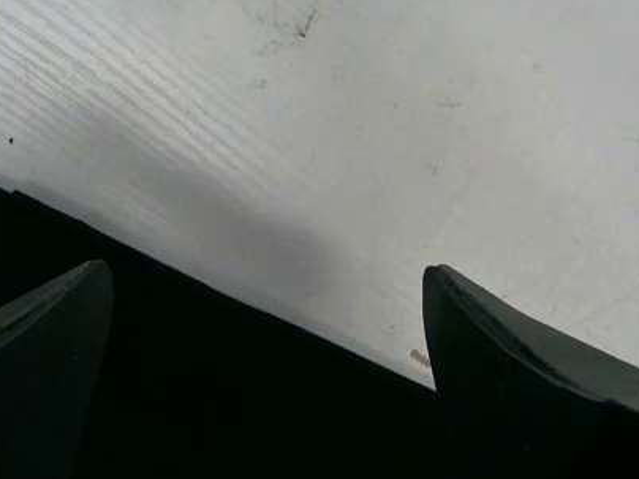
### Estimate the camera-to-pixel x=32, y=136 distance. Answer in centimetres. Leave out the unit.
17.4

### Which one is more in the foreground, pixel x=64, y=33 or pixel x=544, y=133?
pixel x=64, y=33

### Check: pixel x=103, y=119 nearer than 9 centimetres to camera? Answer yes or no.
no

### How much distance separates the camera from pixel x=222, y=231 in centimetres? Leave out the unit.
19.8

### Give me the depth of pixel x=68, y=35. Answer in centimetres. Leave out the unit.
17.4

